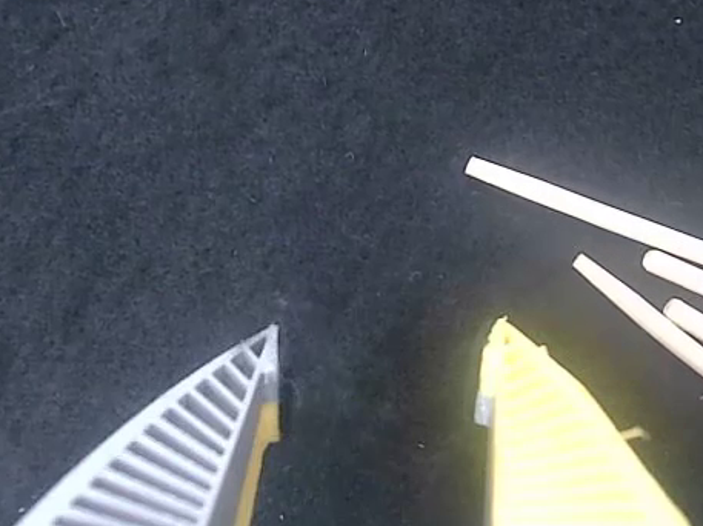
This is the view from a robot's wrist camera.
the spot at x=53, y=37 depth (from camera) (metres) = 0.173
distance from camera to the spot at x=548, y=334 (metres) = 0.167
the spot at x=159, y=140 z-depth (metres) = 0.170
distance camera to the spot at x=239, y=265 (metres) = 0.166
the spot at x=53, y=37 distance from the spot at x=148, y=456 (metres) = 0.121
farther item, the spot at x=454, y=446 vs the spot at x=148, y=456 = spot at x=454, y=446
